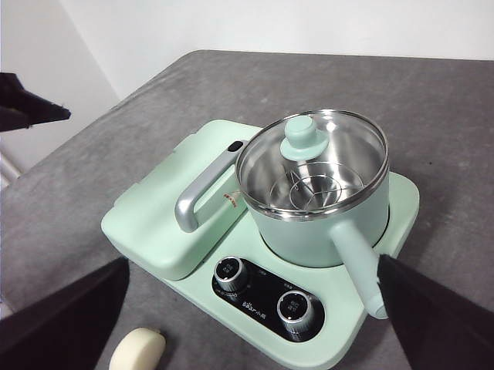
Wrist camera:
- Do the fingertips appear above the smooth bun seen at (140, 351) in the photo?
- yes
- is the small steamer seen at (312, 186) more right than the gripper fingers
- yes
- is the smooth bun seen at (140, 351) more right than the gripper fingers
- no
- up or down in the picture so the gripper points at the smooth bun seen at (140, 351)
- down
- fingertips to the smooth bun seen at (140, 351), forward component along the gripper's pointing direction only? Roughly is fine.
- 0.18 meters
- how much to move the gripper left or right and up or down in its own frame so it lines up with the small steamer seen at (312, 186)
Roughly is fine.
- right by 0.07 meters / down by 0.07 meters
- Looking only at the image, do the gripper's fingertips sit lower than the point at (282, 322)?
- no
